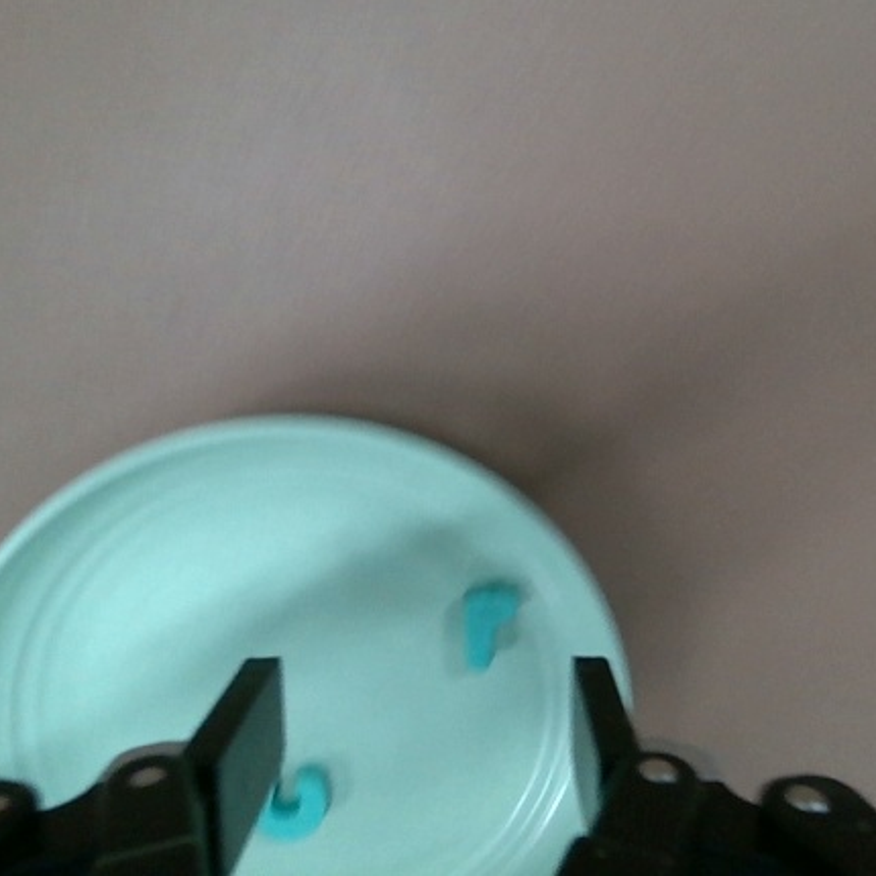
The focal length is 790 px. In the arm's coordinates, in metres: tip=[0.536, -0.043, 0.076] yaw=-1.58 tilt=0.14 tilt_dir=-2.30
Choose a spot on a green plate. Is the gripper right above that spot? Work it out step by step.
Green plate: pixel (424, 610)
Where the gripper would land: (413, 554)
Gap right in the picture ≈ 0.003 m
Gap up in the picture ≈ -0.019 m
Picture right, in the arm's axes = (cos(yaw), sin(yaw)) = (cos(-1.58), sin(-1.58)) = (-0.009, -1.000)
Picture up, in the arm's axes = (-sin(yaw), cos(yaw)) = (1.000, -0.009)
Move = gap right × picture right + gap up × picture up = 0.003 × (-0.009, -1.000) + (-0.019) × (1.000, -0.009) = (-0.019, -0.003) m
New position = tip + move = (0.536, -0.043) + (-0.019, -0.003) = (0.517, -0.046) m
Length of the move = √((-0.019)² + (-0.003)²) = 0.019 m
Lined up (within 0.02 m)? 0.019 < 0.02, so yes
